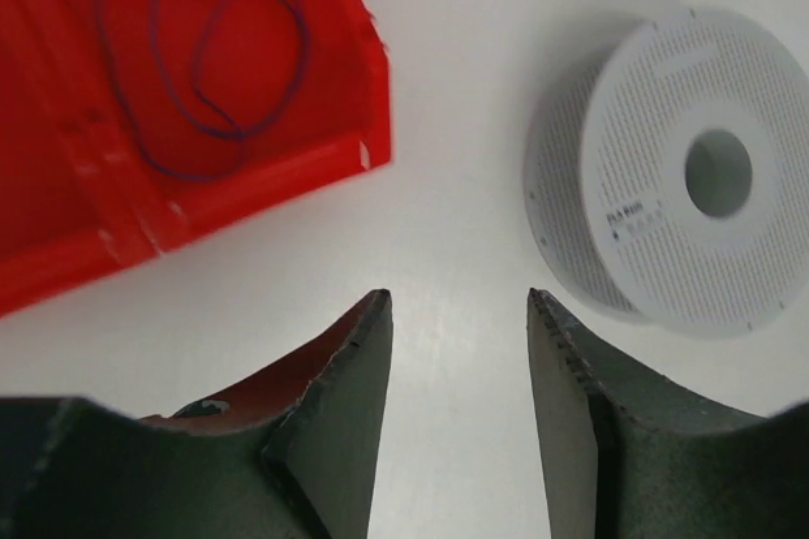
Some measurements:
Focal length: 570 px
1. If you stood in front of the camera looking at it, would the spool at (679, 172) be on your left?
Yes
2. Should a hand pushing the spool at (679, 172) toward the gripper rest on its right side, camera's view?
Yes
